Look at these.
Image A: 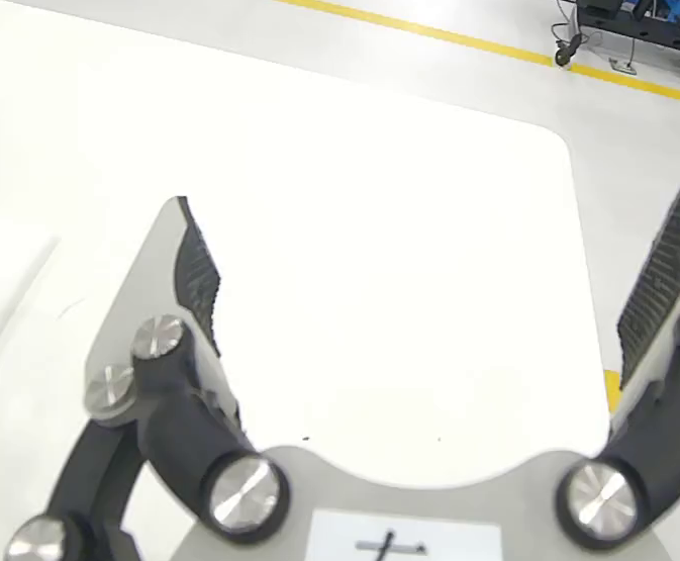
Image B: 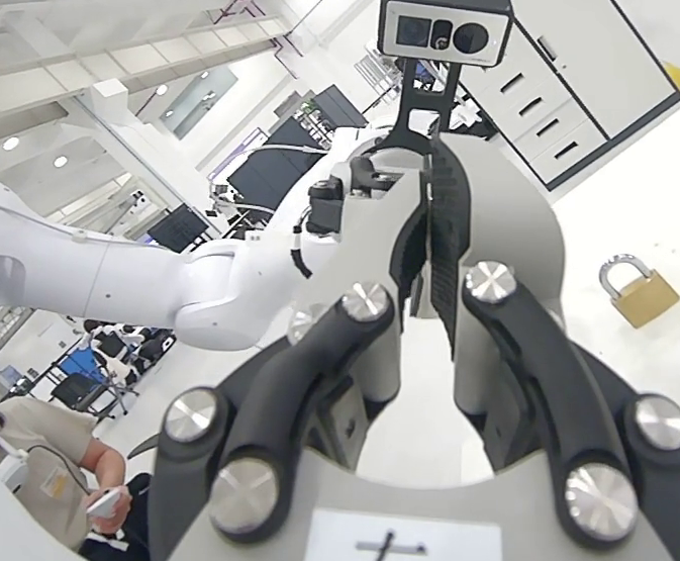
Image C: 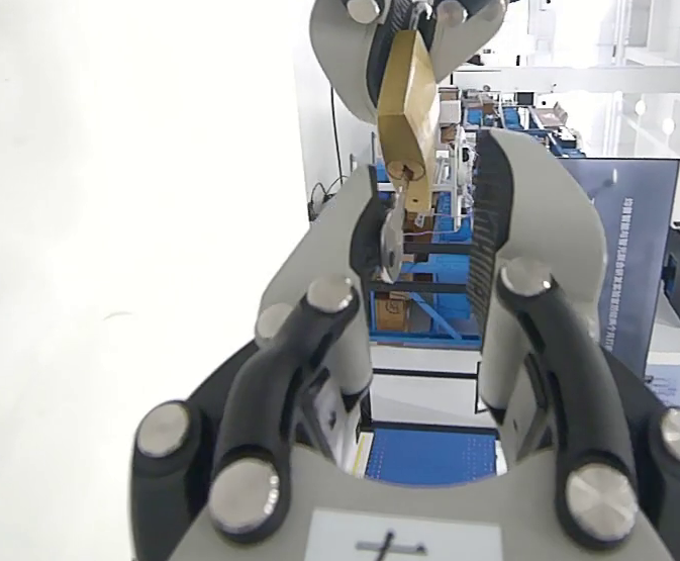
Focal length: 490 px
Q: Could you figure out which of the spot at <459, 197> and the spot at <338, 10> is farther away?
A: The spot at <459, 197>
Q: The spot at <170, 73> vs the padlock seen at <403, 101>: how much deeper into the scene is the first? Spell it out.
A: One hundred ninety-five millimetres
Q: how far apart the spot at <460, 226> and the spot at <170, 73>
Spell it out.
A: Two thousand seven hundred ninety millimetres
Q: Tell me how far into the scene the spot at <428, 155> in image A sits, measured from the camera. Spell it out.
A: Four hundred twenty-two millimetres
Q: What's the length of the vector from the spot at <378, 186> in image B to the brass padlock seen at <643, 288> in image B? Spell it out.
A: Two hundred seventy-two millimetres
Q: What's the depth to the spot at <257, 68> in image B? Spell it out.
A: Five thousand seven hundred thirty-four millimetres
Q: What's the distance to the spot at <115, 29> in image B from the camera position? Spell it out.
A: Five thousand three hundred fifty-nine millimetres
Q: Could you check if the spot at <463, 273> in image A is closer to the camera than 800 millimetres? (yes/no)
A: Yes
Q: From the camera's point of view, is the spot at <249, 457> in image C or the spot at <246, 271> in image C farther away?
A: The spot at <246, 271> in image C
